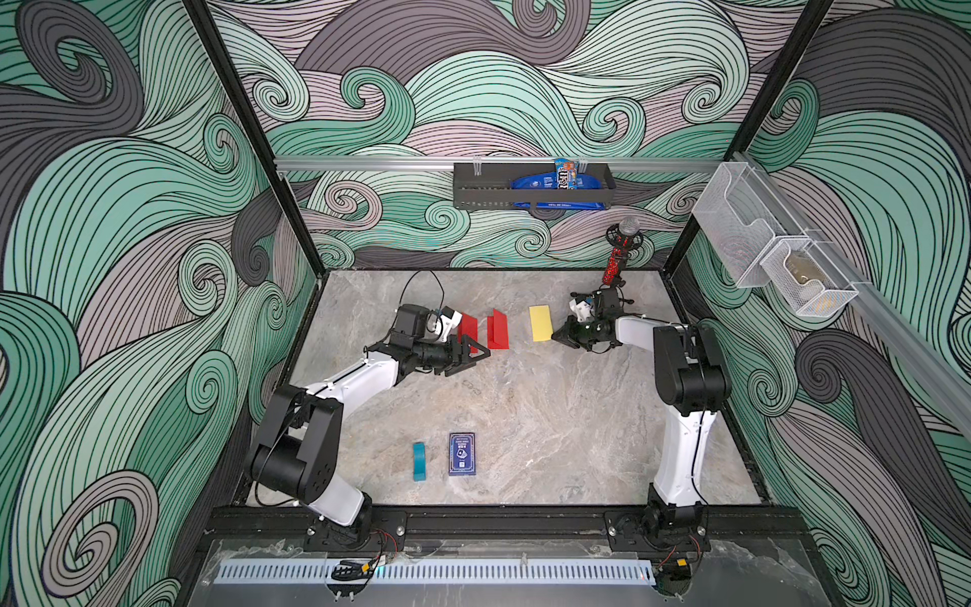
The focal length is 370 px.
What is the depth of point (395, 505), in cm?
79.2
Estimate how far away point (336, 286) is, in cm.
119.7
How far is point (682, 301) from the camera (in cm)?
121.4
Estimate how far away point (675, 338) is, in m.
0.593
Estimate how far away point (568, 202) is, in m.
0.911
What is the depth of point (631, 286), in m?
1.197
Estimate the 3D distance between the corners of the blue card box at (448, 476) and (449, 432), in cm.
9.3
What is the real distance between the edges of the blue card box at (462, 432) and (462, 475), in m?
0.091
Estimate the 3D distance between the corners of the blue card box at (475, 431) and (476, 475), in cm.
9.3
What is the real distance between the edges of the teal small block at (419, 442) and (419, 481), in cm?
8.2
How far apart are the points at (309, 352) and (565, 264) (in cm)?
85.1
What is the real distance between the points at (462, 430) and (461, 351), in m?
0.244
